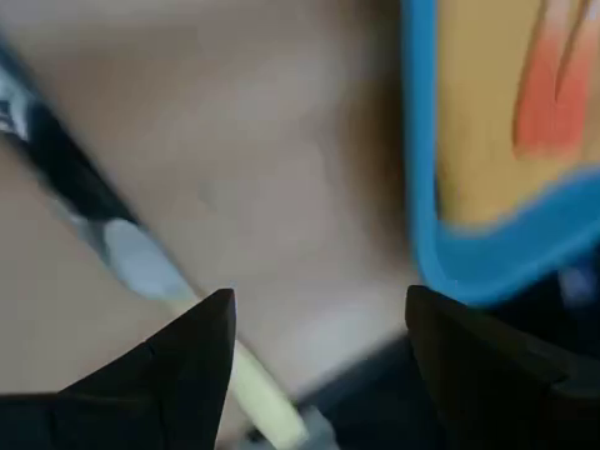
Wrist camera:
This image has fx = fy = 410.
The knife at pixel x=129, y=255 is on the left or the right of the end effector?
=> My answer: left.
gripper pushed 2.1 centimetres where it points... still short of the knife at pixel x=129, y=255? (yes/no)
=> yes
